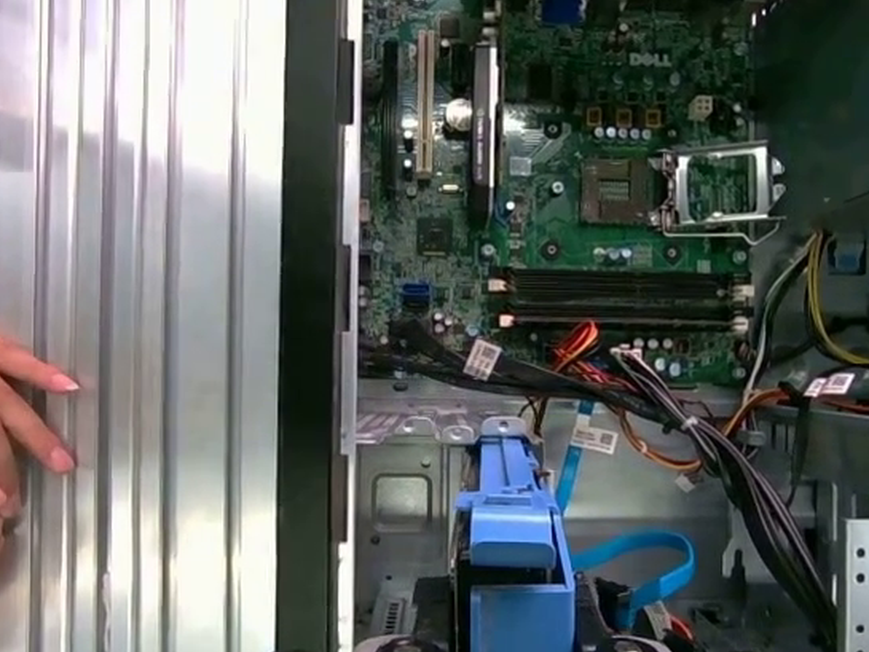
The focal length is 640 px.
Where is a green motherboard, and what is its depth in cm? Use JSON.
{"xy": [605, 91], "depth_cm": 38.6}
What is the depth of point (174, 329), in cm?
39.0
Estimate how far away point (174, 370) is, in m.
0.390
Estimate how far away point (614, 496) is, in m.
0.403
